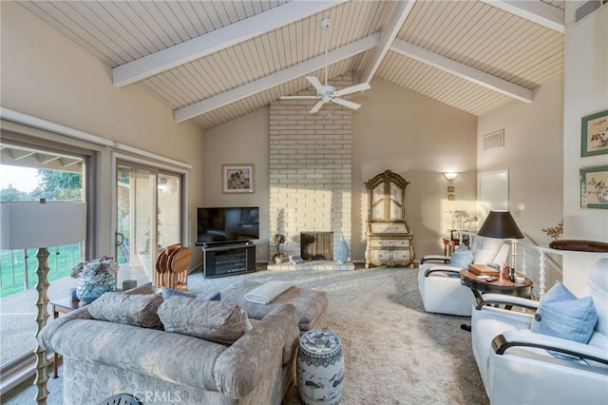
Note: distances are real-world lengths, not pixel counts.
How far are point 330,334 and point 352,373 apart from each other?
1.78ft

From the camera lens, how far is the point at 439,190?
5586mm

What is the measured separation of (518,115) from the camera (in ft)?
14.6

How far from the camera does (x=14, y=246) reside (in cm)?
136

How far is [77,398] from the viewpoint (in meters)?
1.53

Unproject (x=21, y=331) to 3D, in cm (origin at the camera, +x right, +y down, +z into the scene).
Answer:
(-242, 110, 224)

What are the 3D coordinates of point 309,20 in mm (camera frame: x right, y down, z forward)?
(67, -2324, 3342)

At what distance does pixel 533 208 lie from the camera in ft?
13.6

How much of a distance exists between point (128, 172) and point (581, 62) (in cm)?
517

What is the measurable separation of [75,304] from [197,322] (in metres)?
1.38

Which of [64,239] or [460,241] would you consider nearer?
[64,239]

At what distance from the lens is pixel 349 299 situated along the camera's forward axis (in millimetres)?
3605

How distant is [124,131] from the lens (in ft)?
10.3

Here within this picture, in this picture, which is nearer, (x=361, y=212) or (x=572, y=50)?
(x=572, y=50)

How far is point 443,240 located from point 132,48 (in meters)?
5.93

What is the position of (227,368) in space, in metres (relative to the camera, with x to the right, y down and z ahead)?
(-0.34, 0.74, 1.16)

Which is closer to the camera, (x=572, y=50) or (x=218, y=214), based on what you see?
(x=572, y=50)

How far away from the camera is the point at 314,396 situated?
1679 mm

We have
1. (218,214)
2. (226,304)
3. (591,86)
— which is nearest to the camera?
(226,304)

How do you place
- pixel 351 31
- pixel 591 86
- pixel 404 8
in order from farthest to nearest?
pixel 351 31, pixel 404 8, pixel 591 86

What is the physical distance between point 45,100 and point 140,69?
1059 mm

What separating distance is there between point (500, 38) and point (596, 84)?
4.95ft

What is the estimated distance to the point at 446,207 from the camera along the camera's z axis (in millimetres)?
5566
